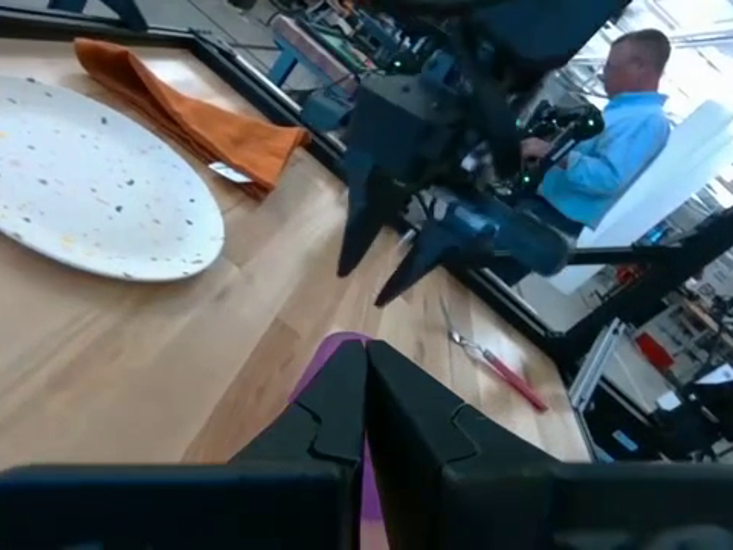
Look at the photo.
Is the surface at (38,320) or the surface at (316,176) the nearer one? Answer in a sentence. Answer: Of the surface at (316,176) and the surface at (38,320), the one nearer the lens is the surface at (38,320).
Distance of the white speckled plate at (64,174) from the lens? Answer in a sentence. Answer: The estimated depth of the white speckled plate at (64,174) from the camera is 31.1 centimetres.
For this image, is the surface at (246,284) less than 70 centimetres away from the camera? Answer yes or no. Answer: Yes.
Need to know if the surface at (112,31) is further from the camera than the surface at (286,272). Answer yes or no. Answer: Yes.
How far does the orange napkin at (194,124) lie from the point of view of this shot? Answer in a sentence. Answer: From the lens, the orange napkin at (194,124) is about 47.4 centimetres away.
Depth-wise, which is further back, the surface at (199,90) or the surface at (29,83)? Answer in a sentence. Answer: Comparing the surface at (199,90) with the surface at (29,83), the object at greater depth is the surface at (199,90).
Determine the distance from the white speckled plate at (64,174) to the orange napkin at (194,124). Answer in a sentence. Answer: Measured point to point, the white speckled plate at (64,174) and the orange napkin at (194,124) are 18.4 centimetres apart.
